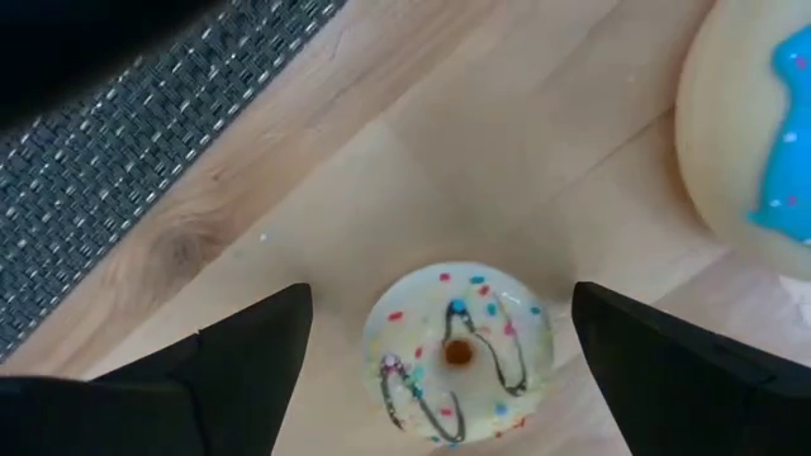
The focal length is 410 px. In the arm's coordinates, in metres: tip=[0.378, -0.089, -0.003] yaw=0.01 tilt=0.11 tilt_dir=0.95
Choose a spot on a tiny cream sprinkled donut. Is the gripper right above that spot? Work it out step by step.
Tiny cream sprinkled donut: pixel (458, 355)
Spot straight below the gripper: (446, 303)
Gap right in the picture ≈ 0.001 m
Gap up in the picture ≈ -0.008 m
Picture right, in the arm's axes = (cos(yaw), sin(yaw)) = (cos(0.01), sin(0.01)) = (1.000, 0.010)
Picture up, in the arm's axes = (-sin(yaw), cos(yaw)) = (-0.010, 1.000)
Move = gap right · picture right + gap up · picture up = 0.001 · (1.000, 0.010) + (-0.008) · (-0.010, 1.000) = (0.001, -0.008) m
Target = tip + move = (0.378, -0.089) + (0.001, -0.008) = (0.379, -0.097) m
Distance to move = √(0.001² + (-0.008)²) = 0.008 m
Lined up (within 0.02 m)? 0.008 < 0.02, so yes
